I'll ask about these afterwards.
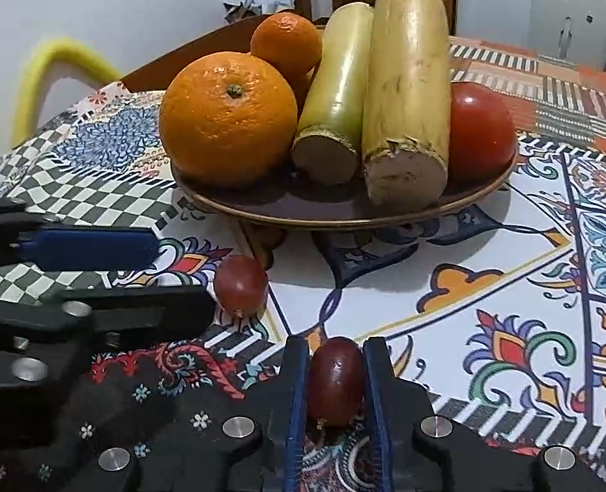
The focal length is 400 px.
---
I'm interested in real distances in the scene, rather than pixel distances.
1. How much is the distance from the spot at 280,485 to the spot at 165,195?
0.197 m
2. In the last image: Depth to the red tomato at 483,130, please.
0.162 m
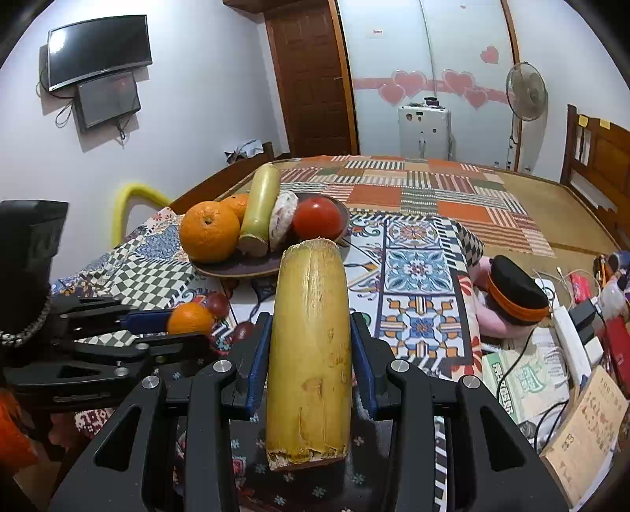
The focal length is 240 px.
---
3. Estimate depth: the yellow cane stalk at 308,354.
0.088 m
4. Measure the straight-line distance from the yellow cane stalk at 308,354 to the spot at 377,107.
2.168 m
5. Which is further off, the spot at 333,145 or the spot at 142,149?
the spot at 333,145
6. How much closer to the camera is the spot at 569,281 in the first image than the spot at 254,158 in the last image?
1.137 m
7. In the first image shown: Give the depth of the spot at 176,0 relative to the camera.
1.478 m
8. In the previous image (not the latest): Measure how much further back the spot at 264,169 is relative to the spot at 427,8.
0.037 m
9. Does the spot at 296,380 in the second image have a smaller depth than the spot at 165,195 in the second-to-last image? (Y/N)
Y
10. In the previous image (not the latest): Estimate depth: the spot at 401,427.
0.079 m
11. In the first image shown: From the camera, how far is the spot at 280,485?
0.067 m
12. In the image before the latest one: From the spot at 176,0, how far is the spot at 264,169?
1.746 m
